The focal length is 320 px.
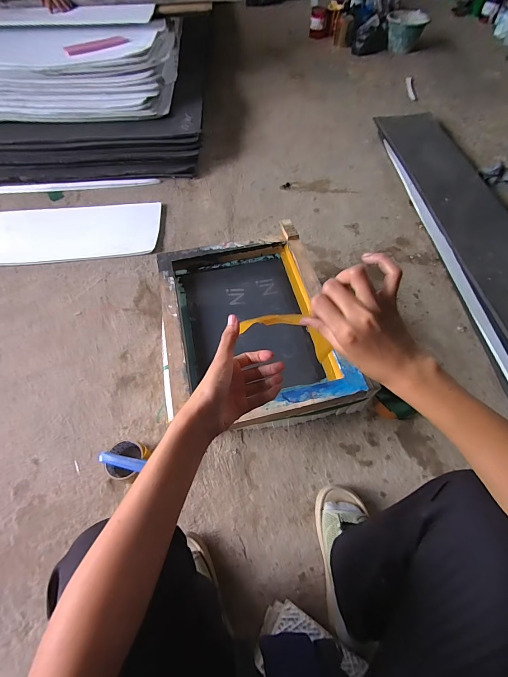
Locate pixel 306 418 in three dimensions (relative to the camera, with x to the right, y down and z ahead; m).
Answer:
(0.124, 0.188, 0.753)

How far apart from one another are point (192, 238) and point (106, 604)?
3.353 ft

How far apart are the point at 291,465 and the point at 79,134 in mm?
1492

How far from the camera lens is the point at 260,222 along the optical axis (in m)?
1.143

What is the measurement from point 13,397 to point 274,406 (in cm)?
66.2

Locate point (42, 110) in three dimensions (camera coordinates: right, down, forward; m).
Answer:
(-0.868, -0.936, 1.313)

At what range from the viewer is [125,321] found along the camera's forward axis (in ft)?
3.002

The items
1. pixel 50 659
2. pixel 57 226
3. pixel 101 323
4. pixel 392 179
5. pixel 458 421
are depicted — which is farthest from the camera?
pixel 392 179

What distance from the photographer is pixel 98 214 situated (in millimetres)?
1127

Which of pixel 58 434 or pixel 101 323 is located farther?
pixel 101 323

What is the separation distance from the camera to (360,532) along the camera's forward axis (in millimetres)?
489

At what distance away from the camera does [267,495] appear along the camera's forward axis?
26.75 inches

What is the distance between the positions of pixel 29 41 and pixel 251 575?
204.3cm

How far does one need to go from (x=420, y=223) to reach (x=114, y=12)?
1620mm

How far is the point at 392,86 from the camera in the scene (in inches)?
66.29

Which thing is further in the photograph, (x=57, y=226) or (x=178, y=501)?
(x=57, y=226)

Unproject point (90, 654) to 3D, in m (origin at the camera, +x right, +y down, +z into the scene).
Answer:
(-0.112, 0.215, 0.218)

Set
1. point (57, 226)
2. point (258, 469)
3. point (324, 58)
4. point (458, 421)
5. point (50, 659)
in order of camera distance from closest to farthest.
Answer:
point (50, 659), point (458, 421), point (258, 469), point (57, 226), point (324, 58)

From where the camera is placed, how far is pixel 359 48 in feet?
6.230

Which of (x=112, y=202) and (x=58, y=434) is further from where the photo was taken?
(x=112, y=202)

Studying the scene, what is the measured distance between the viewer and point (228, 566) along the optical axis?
60.9 cm

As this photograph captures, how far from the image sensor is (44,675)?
0.690ft

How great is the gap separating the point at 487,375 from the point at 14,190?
1.705 metres
